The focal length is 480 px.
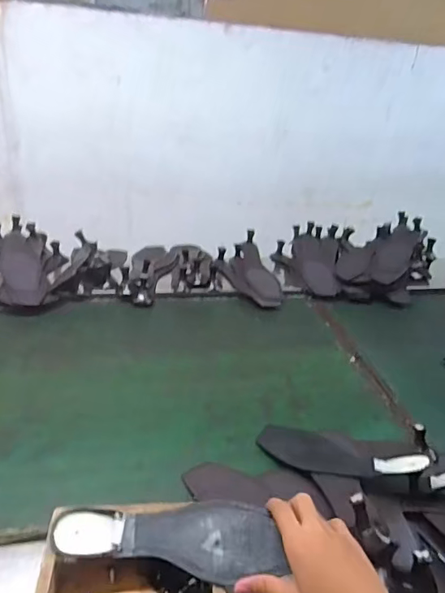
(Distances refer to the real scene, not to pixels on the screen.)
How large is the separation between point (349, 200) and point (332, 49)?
23.51 inches

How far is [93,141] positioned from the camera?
1.777 meters

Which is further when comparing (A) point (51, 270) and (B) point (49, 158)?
(B) point (49, 158)

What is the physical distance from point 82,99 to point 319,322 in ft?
4.062

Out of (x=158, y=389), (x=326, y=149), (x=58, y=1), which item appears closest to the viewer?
(x=158, y=389)

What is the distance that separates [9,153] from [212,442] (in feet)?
4.839

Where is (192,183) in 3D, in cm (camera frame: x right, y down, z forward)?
(-11.8, -44.7, 188.8)

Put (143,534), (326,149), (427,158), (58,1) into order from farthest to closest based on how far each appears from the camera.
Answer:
(427,158) > (326,149) > (58,1) > (143,534)

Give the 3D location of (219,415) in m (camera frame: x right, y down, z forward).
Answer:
(-0.005, 0.190, 0.759)

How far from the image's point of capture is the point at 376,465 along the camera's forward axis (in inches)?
25.32

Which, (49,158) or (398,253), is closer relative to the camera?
(398,253)

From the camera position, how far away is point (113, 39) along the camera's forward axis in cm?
163.0

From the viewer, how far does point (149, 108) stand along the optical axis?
5.723ft

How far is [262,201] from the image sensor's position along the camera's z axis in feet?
6.613

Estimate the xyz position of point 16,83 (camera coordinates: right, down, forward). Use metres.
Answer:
(-0.713, -0.739, 1.646)

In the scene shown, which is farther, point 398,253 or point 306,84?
point 306,84

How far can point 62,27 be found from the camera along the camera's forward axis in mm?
1592

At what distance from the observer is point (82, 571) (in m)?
0.511

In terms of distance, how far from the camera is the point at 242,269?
118.5cm

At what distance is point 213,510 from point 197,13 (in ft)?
5.861

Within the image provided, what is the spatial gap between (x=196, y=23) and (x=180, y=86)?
0.691 feet

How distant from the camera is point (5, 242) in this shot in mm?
1045

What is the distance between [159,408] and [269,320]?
373 millimetres
